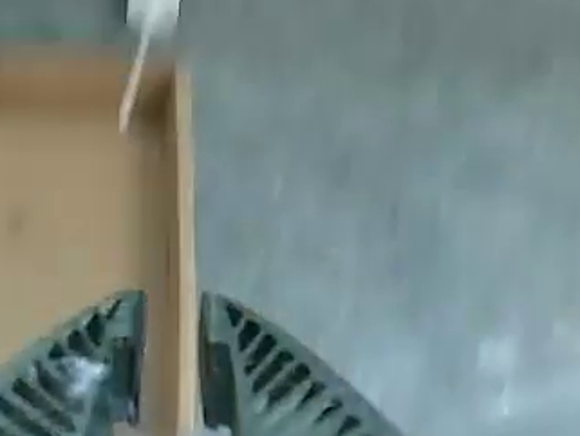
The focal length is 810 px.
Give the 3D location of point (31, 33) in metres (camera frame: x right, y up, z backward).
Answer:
(-0.120, 0.086, -0.367)

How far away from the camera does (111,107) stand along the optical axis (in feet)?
1.147

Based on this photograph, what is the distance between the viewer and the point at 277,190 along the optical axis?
1.188 ft

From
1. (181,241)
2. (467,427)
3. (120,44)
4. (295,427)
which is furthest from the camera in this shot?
(120,44)

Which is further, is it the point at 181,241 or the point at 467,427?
the point at 467,427

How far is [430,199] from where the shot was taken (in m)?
0.374

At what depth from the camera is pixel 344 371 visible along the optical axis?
0.342 meters

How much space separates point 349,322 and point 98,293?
106 millimetres

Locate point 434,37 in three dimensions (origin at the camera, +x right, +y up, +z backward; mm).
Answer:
(71, 89, -403)

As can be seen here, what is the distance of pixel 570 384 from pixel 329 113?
0.155 m

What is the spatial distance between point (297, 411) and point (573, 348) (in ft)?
0.949

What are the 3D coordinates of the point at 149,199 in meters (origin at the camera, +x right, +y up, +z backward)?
(-0.061, 0.008, -0.350)

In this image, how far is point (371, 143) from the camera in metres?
0.378

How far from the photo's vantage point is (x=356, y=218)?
365mm

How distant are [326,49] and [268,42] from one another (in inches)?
1.11

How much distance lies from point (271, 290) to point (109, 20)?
14.9 cm

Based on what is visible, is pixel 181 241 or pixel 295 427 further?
pixel 181 241

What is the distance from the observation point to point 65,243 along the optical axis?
1.109ft

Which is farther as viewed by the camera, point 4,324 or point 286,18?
point 286,18

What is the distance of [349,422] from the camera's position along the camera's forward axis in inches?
3.99

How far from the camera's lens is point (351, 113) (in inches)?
15.00

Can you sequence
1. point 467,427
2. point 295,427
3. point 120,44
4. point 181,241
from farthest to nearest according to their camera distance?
point 120,44
point 467,427
point 181,241
point 295,427
